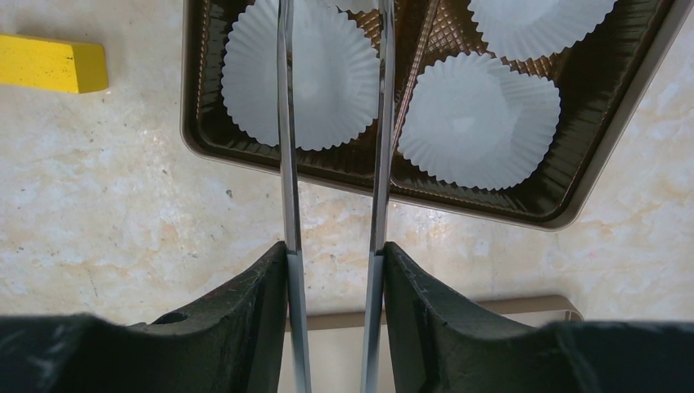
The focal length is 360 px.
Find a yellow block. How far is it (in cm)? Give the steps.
Location: (49, 65)
Endpoints: (50, 89), (56, 40)
Span in the image = √((56 - 50)² + (89 - 40)²) = 49 px
True span ≈ 2.6 cm
Depth = focal length × true span / span in the image = 360 × 2.6 / 49 = 19.1 cm
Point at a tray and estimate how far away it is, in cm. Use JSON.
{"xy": [601, 71], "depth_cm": 17.1}
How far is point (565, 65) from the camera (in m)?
0.192
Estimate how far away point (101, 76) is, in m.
0.204
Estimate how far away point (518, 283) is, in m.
0.262
